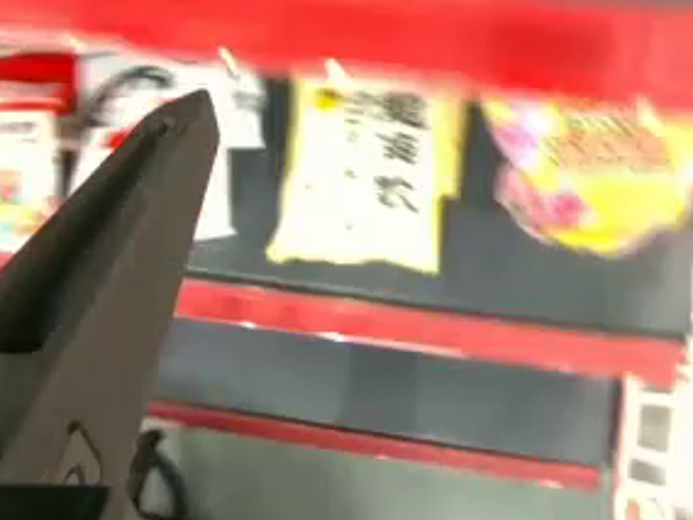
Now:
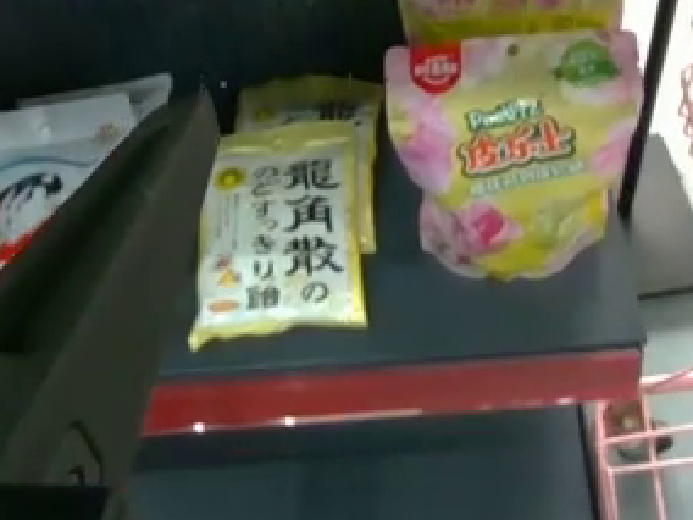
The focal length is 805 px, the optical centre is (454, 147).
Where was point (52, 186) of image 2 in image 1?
[162, 79]
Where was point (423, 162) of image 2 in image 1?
[512, 142]
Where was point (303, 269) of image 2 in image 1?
[384, 205]
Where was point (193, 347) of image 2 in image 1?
[269, 259]
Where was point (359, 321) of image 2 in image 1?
[431, 264]
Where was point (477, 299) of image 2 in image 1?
[545, 259]
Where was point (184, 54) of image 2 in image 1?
out of view
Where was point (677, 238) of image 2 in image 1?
out of view
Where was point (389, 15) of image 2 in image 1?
out of view
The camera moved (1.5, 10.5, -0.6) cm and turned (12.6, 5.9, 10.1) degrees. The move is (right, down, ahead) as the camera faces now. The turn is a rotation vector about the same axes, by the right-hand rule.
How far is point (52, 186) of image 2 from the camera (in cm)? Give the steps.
Match in image 1: (162, 79)
Lens distortion: small
Corrected for the turn = (162, 79) rotated by (-12.6, -5.9, -10.1) degrees = (68, 320)
Disparity in y = 320 − 186 = 134 px
Pixels from centre = 320 − 147 = 173 px
Depth = (focal length × move down − pixels from centre × move ahead) ÷ disparity = (805 × 10.5 − 173 × (-0.6)) ÷ 134 = (8452.5 − (-103.8)) ÷ 134 = 8556.3 ÷ 134 = 63.9 cm
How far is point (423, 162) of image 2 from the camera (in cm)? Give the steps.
Match in image 1: (512, 142)
Lens distortion: small
Corrected for the turn = (512, 142) rotated by (-12.6, -5.9, -10.1) degrees = (444, 318)
Disparity in y = 318 − 162 = 156 px
Pixels from centre = 318 − 147 = 171 px
Depth = (focal length × move down − pixels from centre × move ahead) ÷ disparity = (805 × 10.5 − 171 × (-0.6)) ÷ 156 = (8452.5 − (-102.6)) ÷ 156 = 8555.1 ÷ 156 = 54.8 cm
